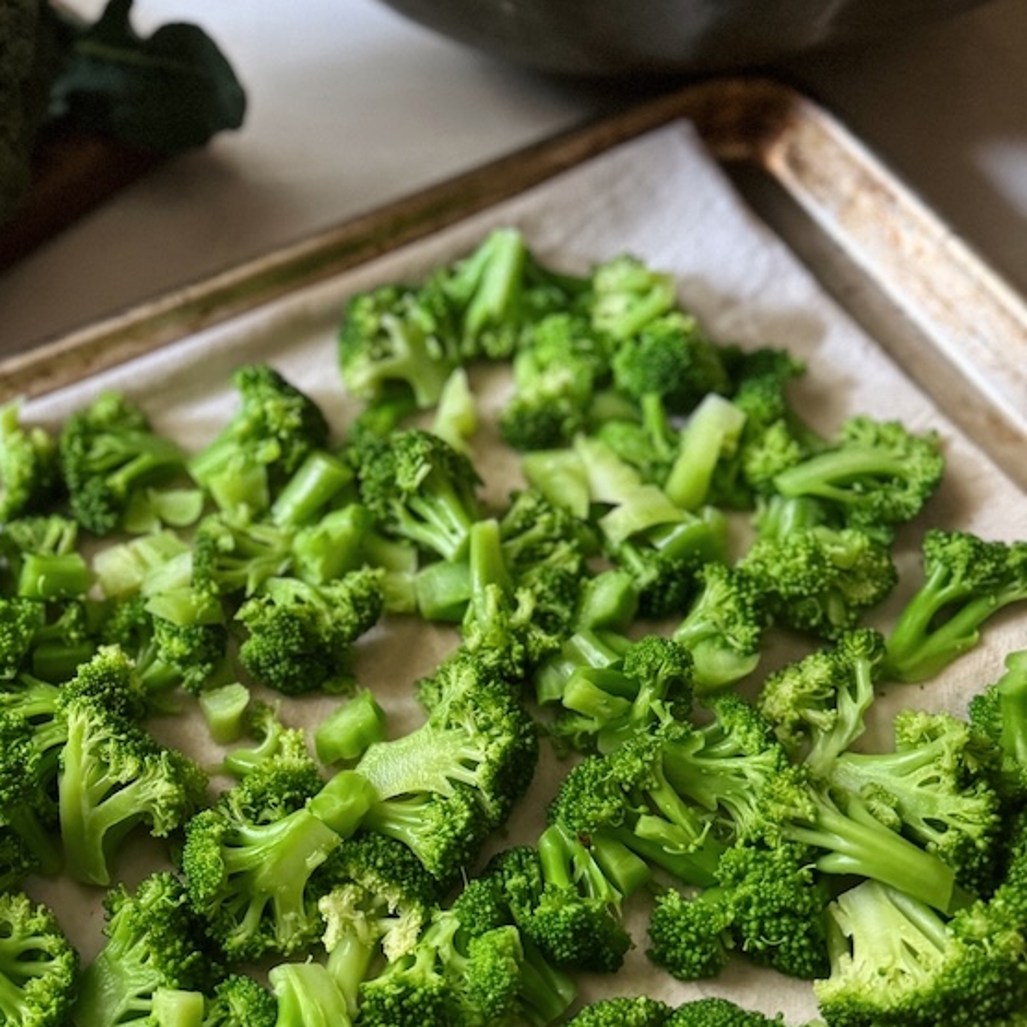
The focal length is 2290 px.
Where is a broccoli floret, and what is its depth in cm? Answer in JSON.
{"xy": [115, 770], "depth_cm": 50.0}
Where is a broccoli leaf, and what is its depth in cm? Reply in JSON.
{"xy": [145, 82], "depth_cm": 63.9}
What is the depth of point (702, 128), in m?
0.628
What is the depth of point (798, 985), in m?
0.488
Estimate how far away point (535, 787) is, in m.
0.516
